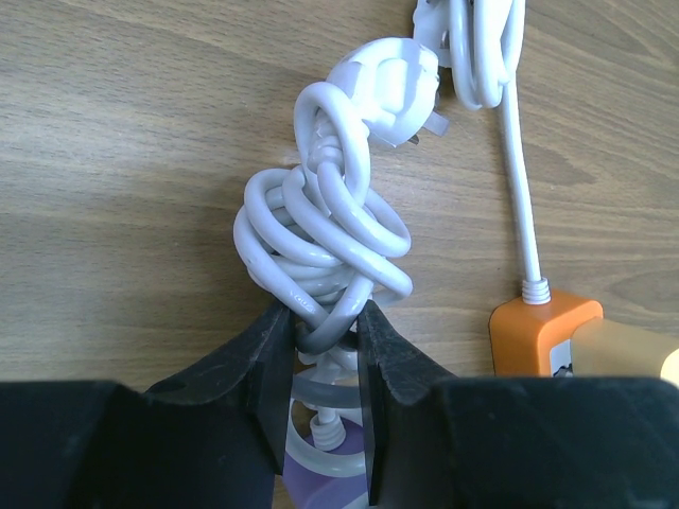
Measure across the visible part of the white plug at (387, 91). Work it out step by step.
Physical size ≈ 3.3 cm
Endpoints: (375, 40), (399, 143)
Size in pixels = √((399 − 375)² + (143 − 40)²) = 106 px
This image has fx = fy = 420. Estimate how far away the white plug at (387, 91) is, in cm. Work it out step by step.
Distance = focal length × physical size / size in pixels = 420 × 3.3 / 106 = 13.1 cm
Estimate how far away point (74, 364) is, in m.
0.143
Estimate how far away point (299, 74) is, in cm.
16.1
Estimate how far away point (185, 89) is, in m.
0.145
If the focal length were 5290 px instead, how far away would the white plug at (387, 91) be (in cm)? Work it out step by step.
Distance = focal length × physical size / size in pixels = 5290 × 3.3 / 106 = 164.7 cm
